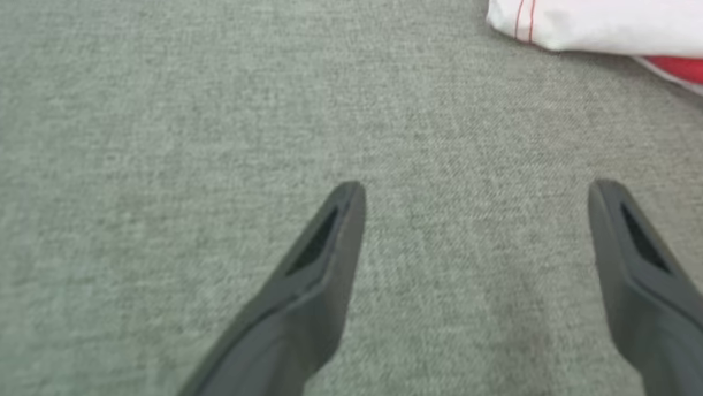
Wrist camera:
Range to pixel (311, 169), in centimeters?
14.5 cm

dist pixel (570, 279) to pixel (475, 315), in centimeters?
2.6 cm

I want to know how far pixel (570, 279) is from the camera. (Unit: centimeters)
12.6 cm

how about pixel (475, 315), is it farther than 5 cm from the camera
Yes

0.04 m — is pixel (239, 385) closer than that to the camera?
No

